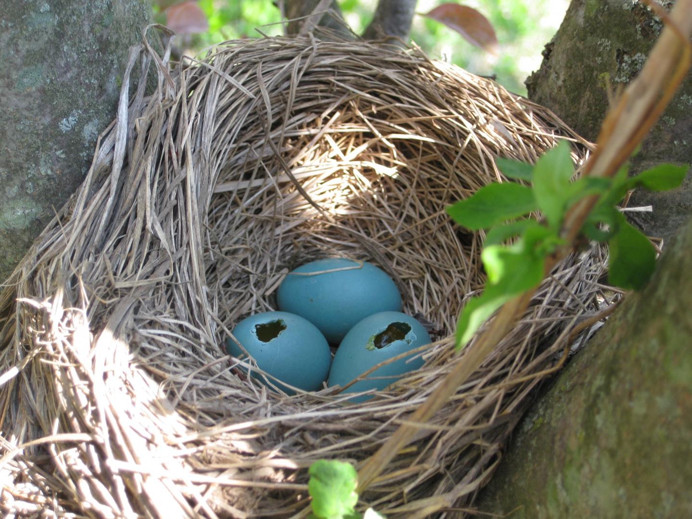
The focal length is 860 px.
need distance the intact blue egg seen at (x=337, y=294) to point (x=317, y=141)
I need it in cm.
approximately 4 cm
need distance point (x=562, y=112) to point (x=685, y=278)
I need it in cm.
approximately 9 cm
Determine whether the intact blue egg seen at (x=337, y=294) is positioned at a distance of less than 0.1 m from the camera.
no
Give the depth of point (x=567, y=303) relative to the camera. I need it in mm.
approximately 152 mm
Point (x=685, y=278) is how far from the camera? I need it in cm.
approximately 11 cm
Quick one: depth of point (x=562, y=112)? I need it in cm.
approximately 19 cm
